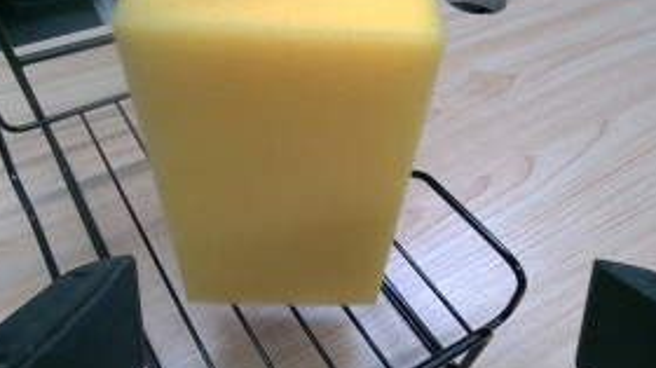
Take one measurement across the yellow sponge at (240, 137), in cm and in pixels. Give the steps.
Real size: about 6.7 cm
Endpoints: (141, 137), (420, 137)
Apparent size = 420 - 141 = 279 px
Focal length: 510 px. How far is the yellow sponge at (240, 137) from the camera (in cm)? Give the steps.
Distance from the camera = focal length * real size / apparent size = 510 * 6.7 / 279 = 12.2 cm
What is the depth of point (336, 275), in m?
0.170
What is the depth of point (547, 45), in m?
0.355
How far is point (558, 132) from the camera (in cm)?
30.3
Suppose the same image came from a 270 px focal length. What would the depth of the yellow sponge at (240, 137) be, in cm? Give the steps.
Distance from the camera = focal length * real size / apparent size = 270 * 6.7 / 279 = 6.5 cm
